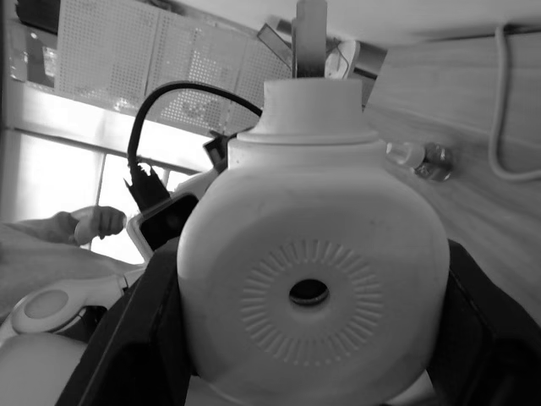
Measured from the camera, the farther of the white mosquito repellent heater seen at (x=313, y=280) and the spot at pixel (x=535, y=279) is the spot at pixel (x=535, y=279).
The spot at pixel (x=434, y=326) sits 2.8 in from the camera.
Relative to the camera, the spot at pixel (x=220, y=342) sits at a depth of 2.8 in.
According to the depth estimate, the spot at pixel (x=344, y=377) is 2.9 in from the camera.
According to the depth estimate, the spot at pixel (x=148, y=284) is 2.7 in from the camera.
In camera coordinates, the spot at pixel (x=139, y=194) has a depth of 8.5 in.
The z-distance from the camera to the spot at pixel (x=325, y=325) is 2.8 in.
